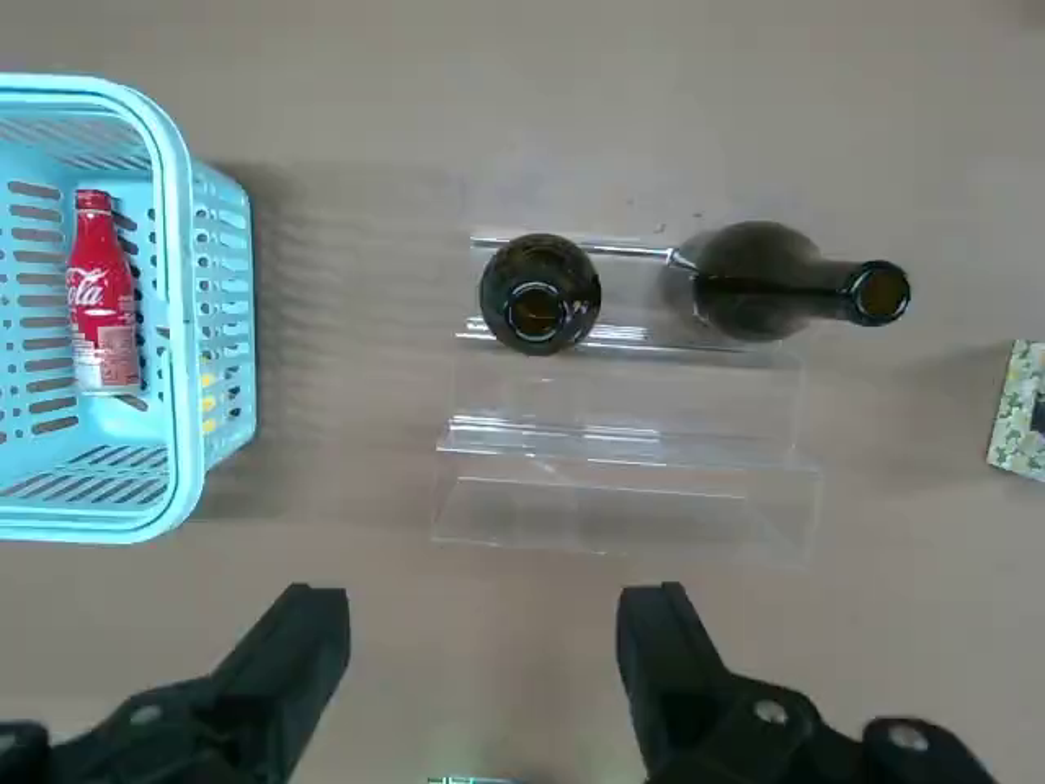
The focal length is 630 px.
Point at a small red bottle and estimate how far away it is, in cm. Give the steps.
Position in the image: (100, 302)
Edges: (90, 190), (112, 393)
Size in pixels = sqrt((112 - 90)^2 + (393 - 190)^2) = 204 px
Real size: about 18.2 cm
Depth = focal length * real size / size in pixels = 630 * 18.2 / 204 = 56.2 cm
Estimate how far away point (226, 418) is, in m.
0.553
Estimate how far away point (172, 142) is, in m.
0.414
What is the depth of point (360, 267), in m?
0.595
